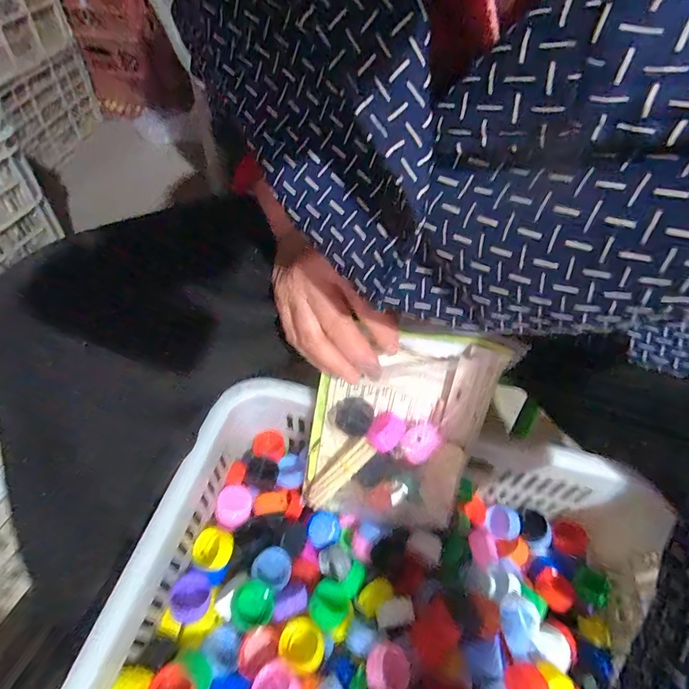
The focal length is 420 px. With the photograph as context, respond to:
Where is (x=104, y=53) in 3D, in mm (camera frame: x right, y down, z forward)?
(-687, -835, 1193)

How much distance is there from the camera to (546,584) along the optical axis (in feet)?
1.346

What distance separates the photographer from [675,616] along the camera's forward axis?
16.4cm

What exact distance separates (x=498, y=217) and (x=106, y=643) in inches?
13.48

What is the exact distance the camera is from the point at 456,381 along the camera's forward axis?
0.324 meters

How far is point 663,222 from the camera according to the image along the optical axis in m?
0.124

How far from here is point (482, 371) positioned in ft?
1.041

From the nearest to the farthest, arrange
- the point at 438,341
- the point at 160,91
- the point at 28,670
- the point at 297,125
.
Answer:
the point at 297,125 → the point at 438,341 → the point at 28,670 → the point at 160,91

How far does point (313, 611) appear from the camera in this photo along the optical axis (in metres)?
0.344

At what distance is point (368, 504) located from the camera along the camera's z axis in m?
0.385

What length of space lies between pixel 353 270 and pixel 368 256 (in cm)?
1.3

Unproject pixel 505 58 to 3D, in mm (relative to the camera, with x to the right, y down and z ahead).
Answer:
(52, -93, 135)

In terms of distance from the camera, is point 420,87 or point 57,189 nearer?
point 420,87

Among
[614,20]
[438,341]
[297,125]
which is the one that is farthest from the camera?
[438,341]

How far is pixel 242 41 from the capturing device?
206 mm

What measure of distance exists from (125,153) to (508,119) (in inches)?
61.43

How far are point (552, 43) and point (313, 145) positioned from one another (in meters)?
0.114

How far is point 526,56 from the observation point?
0.426ft

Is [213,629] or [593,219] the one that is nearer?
[593,219]

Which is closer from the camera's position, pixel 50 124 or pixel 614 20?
pixel 614 20

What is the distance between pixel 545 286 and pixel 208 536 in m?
0.356

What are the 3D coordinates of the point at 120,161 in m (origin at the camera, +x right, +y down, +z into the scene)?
(-0.729, -0.595, 1.354)

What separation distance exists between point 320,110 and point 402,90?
0.194 feet
